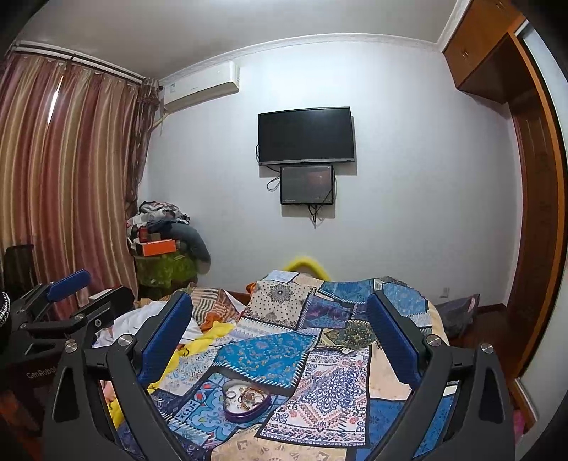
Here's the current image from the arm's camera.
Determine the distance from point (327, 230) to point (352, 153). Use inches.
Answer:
approx 23.9 in
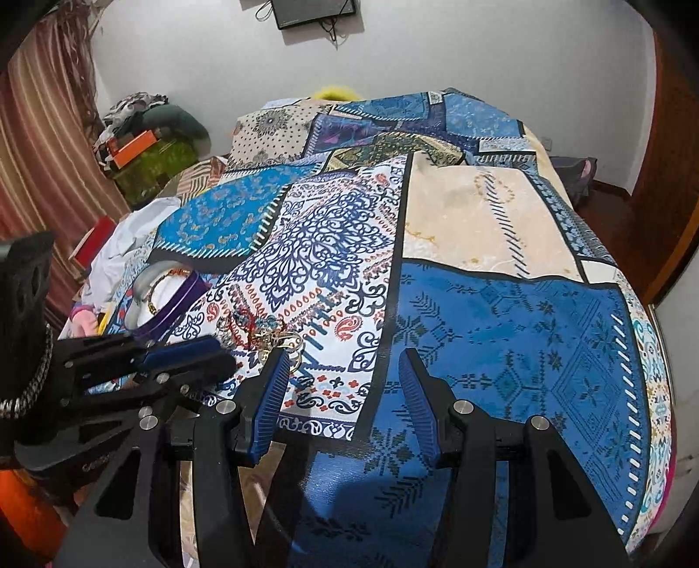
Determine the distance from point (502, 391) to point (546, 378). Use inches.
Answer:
approx 1.4 in
